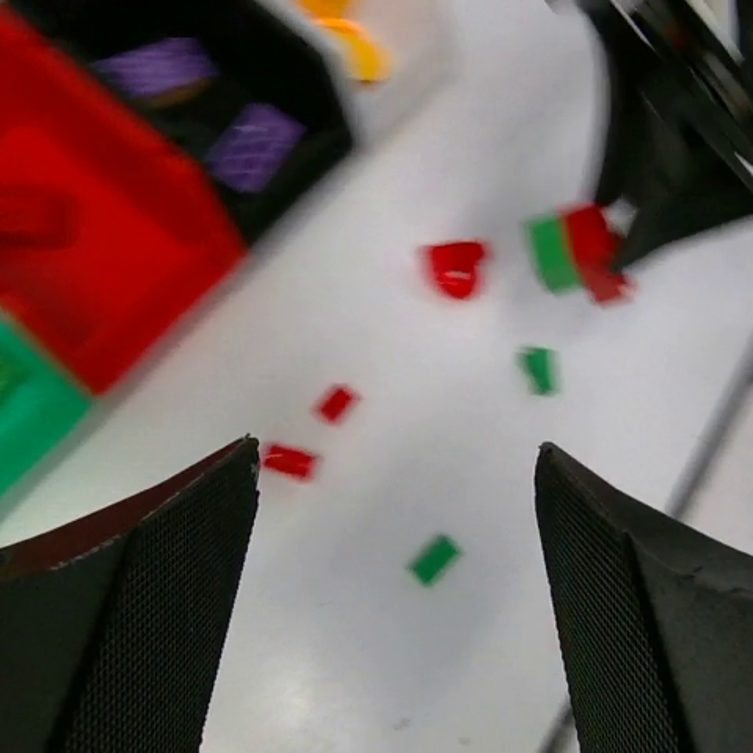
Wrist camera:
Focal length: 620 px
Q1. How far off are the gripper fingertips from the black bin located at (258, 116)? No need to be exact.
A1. It measures 347 millimetres.

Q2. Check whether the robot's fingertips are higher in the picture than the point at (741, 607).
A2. Yes.

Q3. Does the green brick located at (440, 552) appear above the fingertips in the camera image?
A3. No.

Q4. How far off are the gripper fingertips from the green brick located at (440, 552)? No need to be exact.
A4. It measures 267 millimetres.

